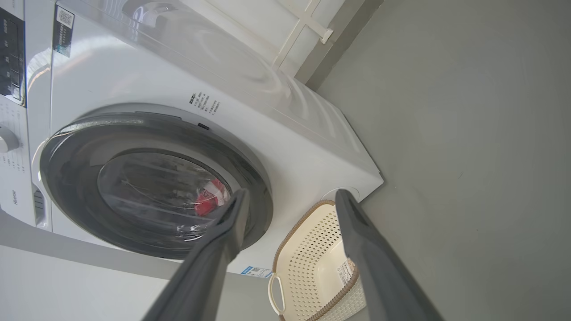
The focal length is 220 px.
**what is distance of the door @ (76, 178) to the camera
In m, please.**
around 0.400 metres

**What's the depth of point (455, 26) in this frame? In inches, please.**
around 21.4 inches

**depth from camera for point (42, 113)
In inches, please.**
around 13.5 inches

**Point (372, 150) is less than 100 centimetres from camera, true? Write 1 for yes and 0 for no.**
1

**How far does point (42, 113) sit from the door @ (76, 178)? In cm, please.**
around 12.6 centimetres

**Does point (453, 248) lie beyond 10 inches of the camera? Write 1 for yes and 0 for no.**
1

